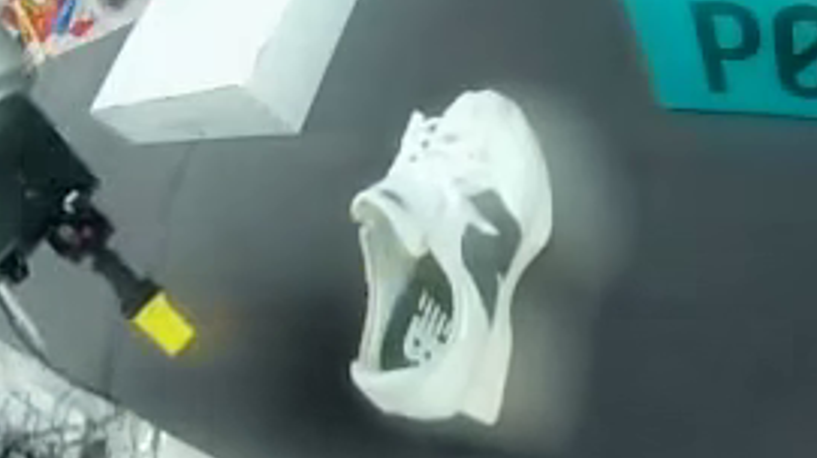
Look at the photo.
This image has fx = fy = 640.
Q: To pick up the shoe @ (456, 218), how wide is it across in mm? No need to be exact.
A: 136
